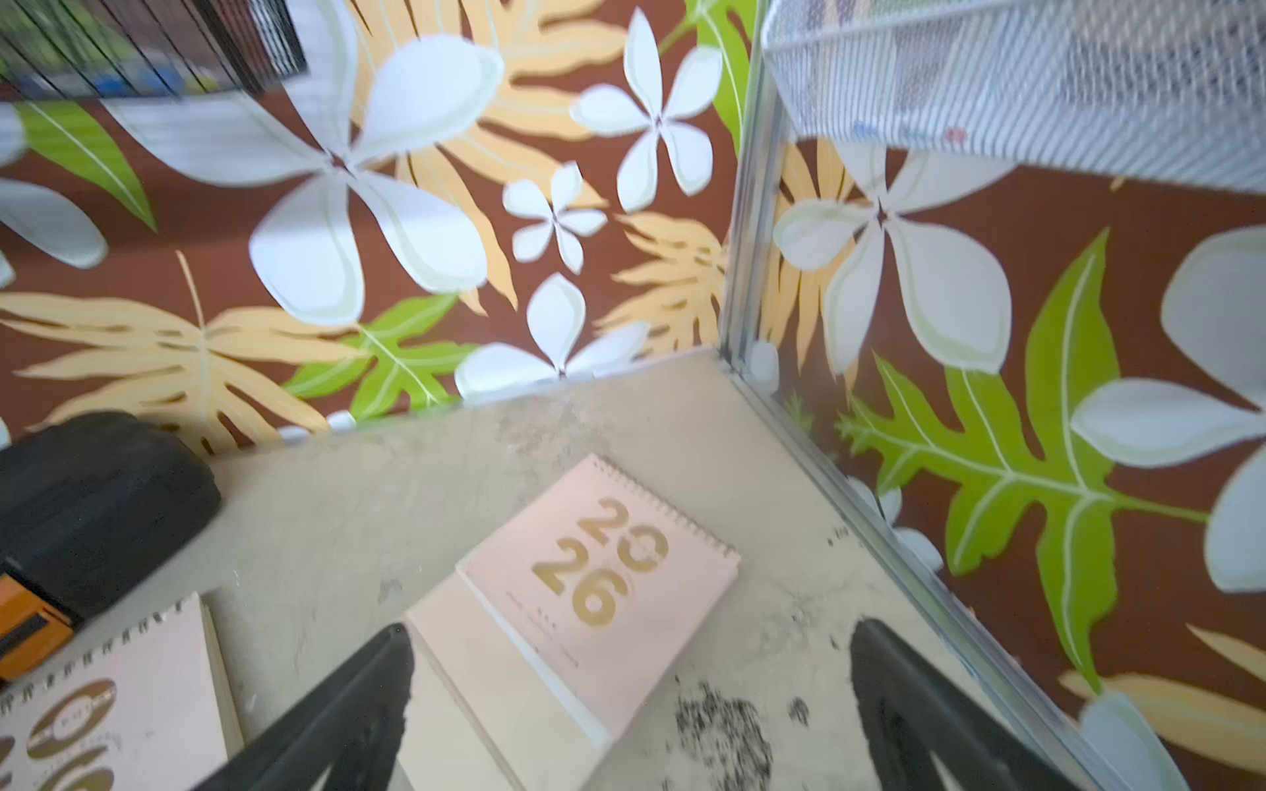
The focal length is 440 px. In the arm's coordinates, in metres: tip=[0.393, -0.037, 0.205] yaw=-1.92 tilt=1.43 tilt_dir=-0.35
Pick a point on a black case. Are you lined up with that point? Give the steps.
Black case: pixel (107, 492)
Going straight down, the gripper lands: below the picture
Gap right in the picture: about -0.355 m
Gap up in the picture: about 0.157 m
Picture right, in the arm's axes = (cos(yaw), sin(yaw)) = (cos(-1.92), sin(-1.92)) = (-0.342, -0.940)
Picture up, in the arm's axes = (-sin(yaw), cos(yaw)) = (0.940, -0.342)
Move = gap right * picture right + gap up * picture up = -0.355 * (-0.342, -0.940) + 0.157 * (0.940, -0.342) = (0.269, 0.280) m
New position = tip + move = (0.393, -0.037) + (0.269, 0.280) = (0.662, 0.243) m
Distance to move = sqrt(0.269^2 + 0.280^2) = 0.388 m
Lined up (within 0.02 m)? 0.388 >= 0.02, so no
